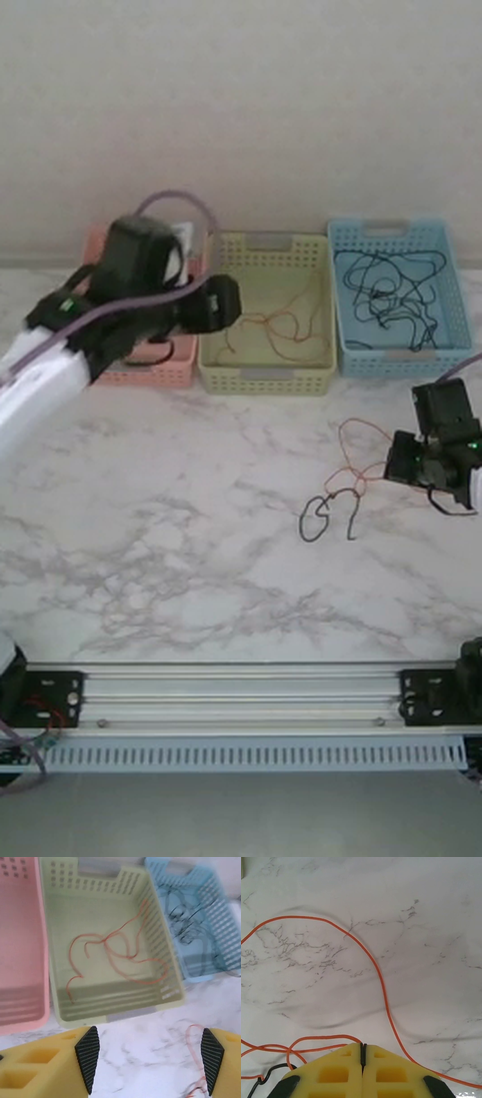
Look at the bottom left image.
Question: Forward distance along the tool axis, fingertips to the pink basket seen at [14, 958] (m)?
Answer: Along the tool axis, the pink basket seen at [14, 958] sits beyond the tool tip by 0.224 m.

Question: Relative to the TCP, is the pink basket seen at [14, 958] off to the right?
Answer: No

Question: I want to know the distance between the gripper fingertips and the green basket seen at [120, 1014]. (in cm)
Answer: The distance separating the green basket seen at [120, 1014] from the fingertips is 19.9 cm.

